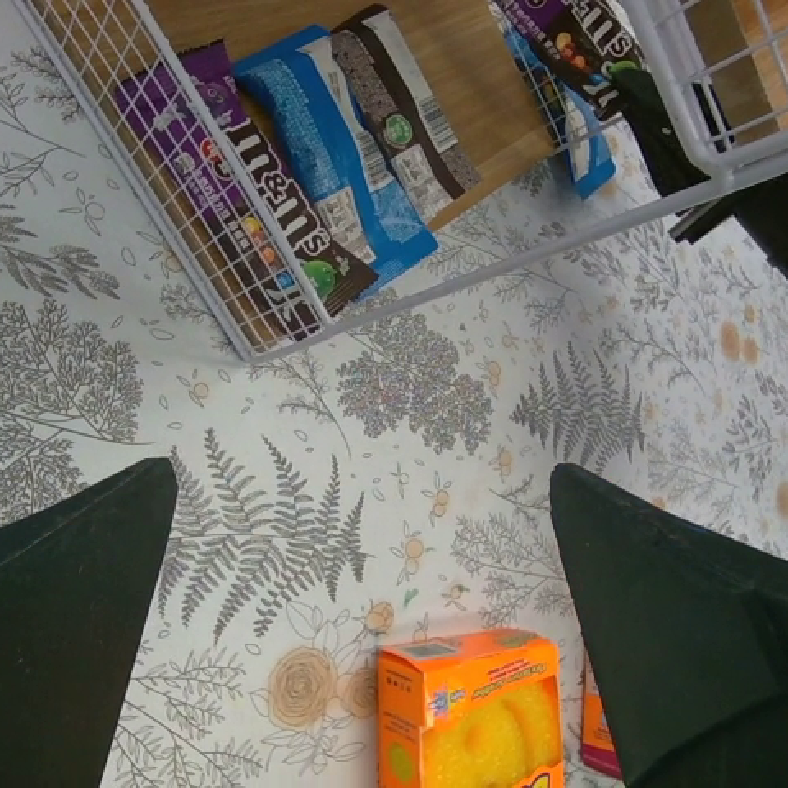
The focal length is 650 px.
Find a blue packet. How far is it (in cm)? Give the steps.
Position in the image: (337, 163)
Opposite edges: (276, 45), (407, 268)
Apparent size = √((407 − 276)² + (268 − 45)²) = 259 px
True size ≈ 13.2 cm
Distance from the camera = focal length × true size / apparent size = 650 × 13.2 / 259 = 33.1 cm
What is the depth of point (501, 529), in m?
0.419
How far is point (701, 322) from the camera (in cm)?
59.2
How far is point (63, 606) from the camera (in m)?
0.097
